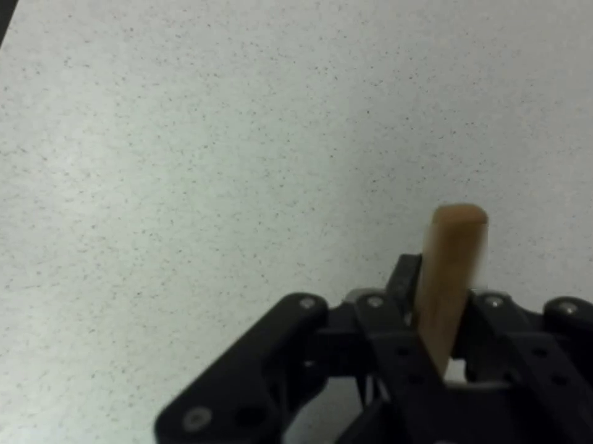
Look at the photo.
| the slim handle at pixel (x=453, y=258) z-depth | 11.7 centimeters |
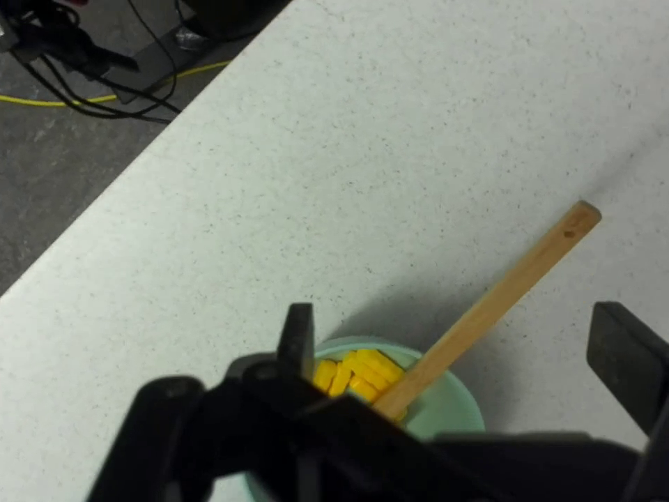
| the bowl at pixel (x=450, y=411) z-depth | 40.6 centimeters |
